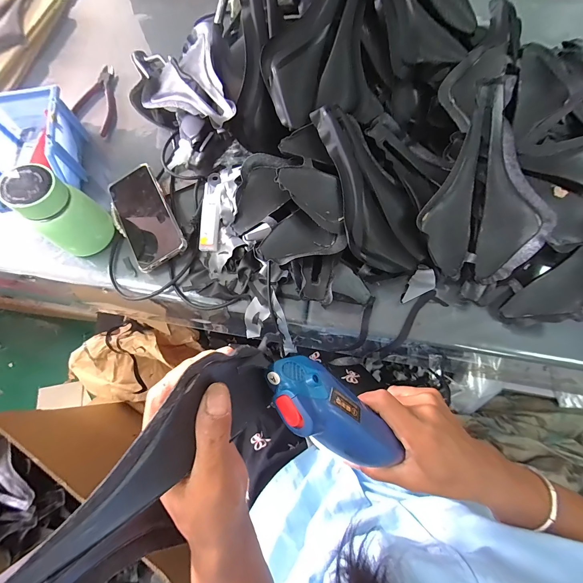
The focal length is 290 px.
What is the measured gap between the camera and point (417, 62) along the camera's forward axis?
1.303ft

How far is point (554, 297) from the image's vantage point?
1.371 feet

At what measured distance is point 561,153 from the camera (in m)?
0.365

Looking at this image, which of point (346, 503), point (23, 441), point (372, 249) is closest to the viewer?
point (372, 249)

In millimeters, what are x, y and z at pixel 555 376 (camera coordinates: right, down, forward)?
(396, 127, 439)

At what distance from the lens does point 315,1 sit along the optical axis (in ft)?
1.205

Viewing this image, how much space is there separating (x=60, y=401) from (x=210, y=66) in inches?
52.79

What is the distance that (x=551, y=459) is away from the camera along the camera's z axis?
90.6 cm

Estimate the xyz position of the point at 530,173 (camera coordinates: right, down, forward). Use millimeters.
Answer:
(302, -149, 371)

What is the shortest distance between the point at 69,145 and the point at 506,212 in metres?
0.650

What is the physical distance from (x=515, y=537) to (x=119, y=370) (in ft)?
3.523

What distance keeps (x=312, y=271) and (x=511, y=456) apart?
1.021 metres

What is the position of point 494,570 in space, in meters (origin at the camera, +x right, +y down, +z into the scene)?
(0.164, 0.226, 0.237)

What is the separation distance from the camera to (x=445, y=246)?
39.2 cm

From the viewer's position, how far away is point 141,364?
3.417 feet

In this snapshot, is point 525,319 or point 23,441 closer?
point 525,319

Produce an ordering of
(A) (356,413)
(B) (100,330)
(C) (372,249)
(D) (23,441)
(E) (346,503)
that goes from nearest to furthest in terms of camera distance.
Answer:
(A) (356,413) < (C) (372,249) < (E) (346,503) < (D) (23,441) < (B) (100,330)

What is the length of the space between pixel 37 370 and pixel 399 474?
1531mm

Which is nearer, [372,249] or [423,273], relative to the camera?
[372,249]

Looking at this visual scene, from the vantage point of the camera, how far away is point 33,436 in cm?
65.9

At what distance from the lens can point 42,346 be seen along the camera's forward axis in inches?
49.84

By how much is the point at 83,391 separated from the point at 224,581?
1256 millimetres
